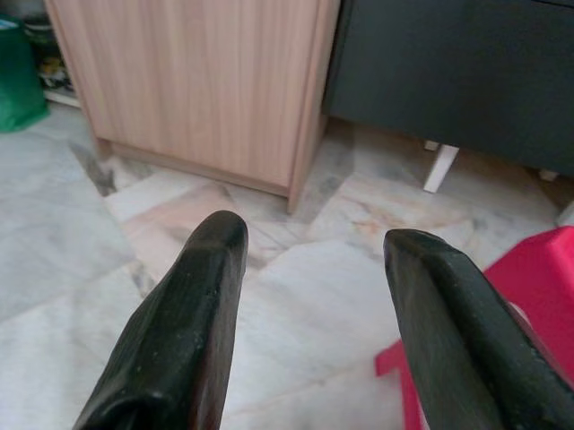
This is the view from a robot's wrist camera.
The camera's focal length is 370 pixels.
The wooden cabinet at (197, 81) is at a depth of 77.3 centimetres.
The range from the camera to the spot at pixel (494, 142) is 86.3 centimetres.
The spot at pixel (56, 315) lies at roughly 71.1 centimetres from the camera.
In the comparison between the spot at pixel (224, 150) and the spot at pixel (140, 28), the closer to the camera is the spot at pixel (140, 28).
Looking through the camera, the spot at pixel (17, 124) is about 106.7 centimetres away.
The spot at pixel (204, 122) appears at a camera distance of 84.2 centimetres.
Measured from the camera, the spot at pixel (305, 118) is 76.8 centimetres away.
